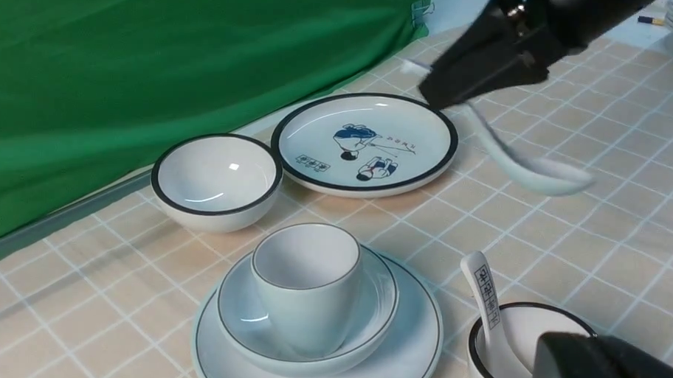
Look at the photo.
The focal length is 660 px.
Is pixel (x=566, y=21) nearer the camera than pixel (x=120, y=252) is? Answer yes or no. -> Yes
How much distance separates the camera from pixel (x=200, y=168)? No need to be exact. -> Roughly 61 cm
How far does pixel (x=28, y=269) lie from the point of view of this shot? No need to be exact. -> Roughly 57 cm
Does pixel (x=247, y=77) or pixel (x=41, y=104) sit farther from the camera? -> Pixel (x=247, y=77)
